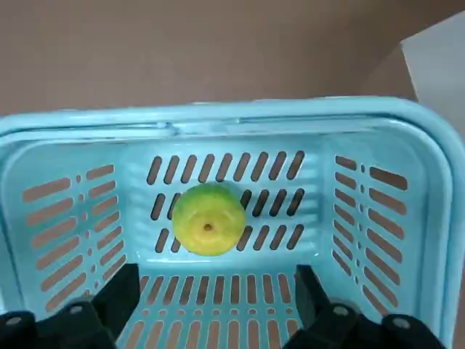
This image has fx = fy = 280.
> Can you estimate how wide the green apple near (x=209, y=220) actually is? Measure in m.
0.079 meters
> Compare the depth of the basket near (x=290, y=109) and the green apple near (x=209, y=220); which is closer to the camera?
the basket
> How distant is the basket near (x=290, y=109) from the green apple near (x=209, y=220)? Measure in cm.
17.0 centimeters
